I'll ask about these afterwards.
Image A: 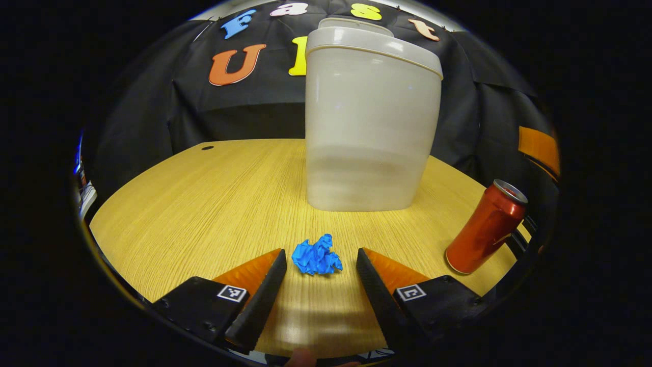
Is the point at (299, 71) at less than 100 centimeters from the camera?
Yes

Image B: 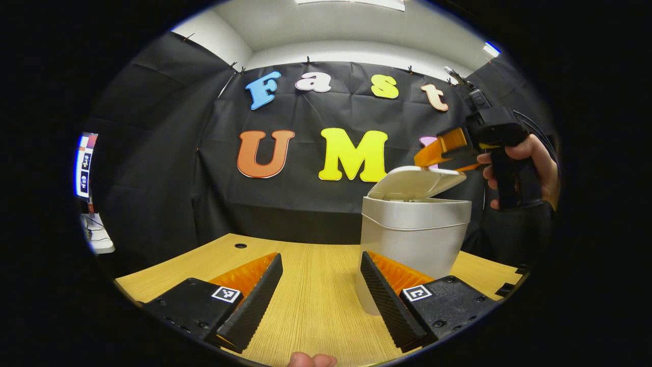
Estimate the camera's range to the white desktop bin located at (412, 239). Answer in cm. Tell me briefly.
18.9 centimeters, roughly.

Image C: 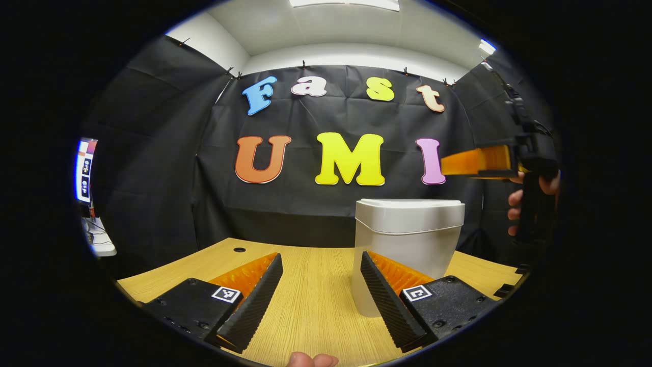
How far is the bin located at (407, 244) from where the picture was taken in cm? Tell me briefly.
It's 19.7 centimeters away.

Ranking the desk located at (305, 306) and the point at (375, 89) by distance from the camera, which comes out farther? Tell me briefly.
The point at (375, 89) is farther.

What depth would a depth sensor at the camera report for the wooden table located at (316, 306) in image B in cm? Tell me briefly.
Looks like 25.7 centimeters.

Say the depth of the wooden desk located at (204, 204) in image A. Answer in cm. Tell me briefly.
20.5 centimeters, roughly.

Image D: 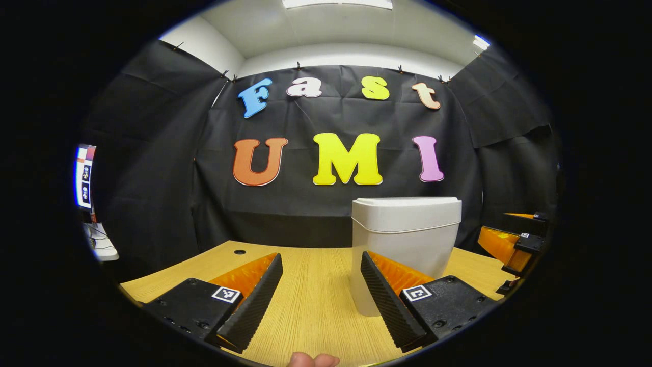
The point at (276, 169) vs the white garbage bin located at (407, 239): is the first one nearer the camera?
No

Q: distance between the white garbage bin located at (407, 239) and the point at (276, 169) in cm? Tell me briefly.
About 64.2 centimeters apart.

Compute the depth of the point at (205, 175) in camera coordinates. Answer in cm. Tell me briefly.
Roughly 64.5 centimeters.

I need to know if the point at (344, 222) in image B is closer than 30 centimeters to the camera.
No

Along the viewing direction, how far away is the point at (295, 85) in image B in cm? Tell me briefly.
I'd estimate 72.9 centimeters.

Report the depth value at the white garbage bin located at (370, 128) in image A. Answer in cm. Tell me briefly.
Estimated at 16.4 centimeters.

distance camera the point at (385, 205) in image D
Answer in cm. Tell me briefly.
Around 20.5 centimeters.

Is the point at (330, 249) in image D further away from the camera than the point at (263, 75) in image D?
No

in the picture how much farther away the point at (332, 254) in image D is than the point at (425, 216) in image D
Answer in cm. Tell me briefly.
That's about 39.2 centimeters.

